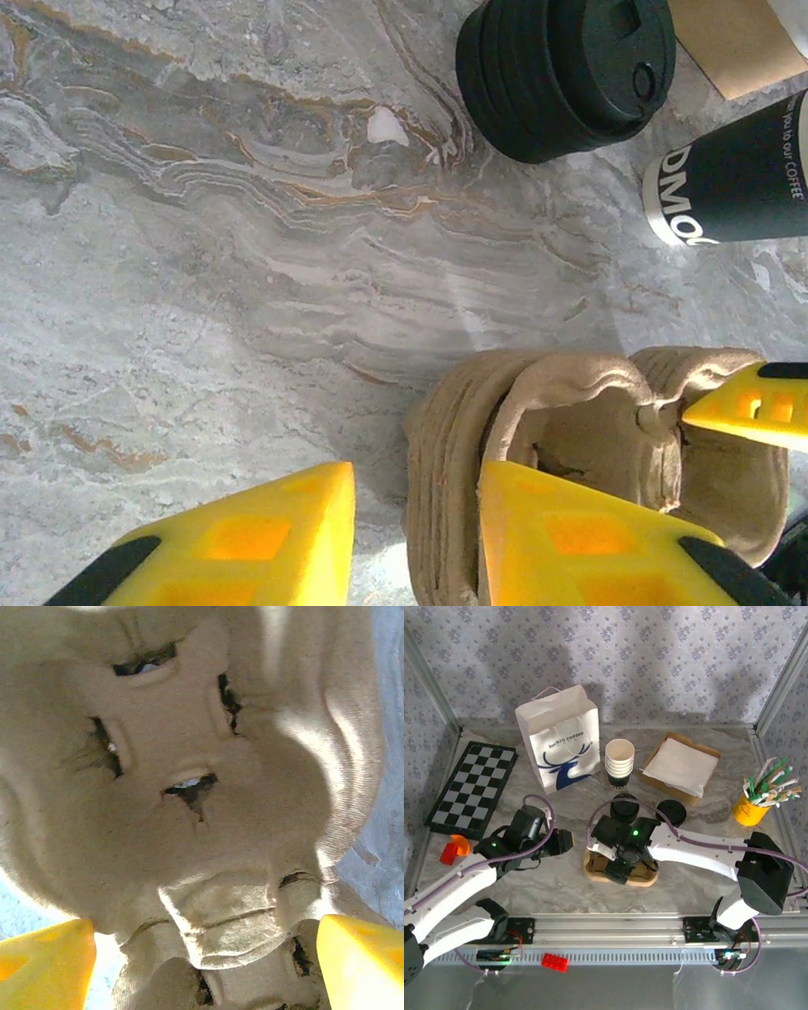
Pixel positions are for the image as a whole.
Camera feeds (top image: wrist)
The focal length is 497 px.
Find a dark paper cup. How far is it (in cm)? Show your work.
Position in the image: (732, 177)
Endpoints: (722, 126), (733, 242)
Apparent size = sqrt((733 - 722)**2 + (242 - 126)**2) = 117 px
Real size ~ 6.9 cm
Depth = focal length * real size / apparent size = 497 * 6.9 / 117 = 29.3 cm
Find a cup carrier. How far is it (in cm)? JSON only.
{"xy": [569, 431], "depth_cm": 21.7}
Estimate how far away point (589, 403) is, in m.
0.212
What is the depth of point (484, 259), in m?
0.252
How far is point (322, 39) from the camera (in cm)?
21.3
